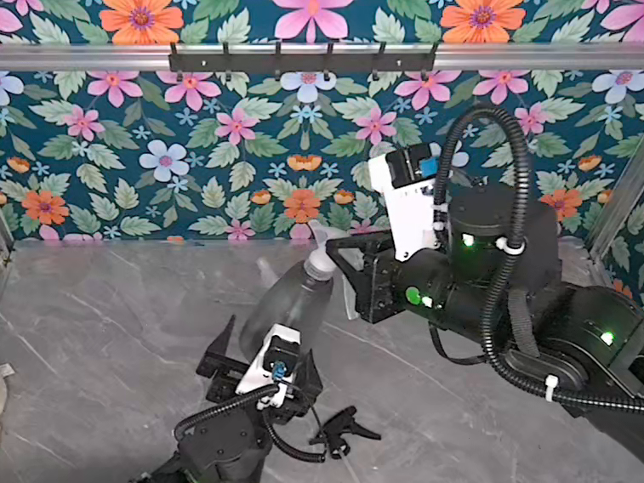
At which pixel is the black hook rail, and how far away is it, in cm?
(383, 62), 93.6 cm
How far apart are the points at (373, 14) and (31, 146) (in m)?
0.62
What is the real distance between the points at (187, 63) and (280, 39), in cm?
14.5
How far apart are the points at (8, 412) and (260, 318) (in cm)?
51.5
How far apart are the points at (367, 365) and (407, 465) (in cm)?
18.9
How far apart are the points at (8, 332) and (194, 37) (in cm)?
59.6
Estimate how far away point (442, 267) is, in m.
0.51
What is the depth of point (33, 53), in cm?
95.4
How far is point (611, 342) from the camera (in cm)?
41.9
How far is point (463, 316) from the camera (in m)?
0.48
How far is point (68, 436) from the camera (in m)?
0.96
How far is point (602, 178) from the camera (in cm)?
114.9
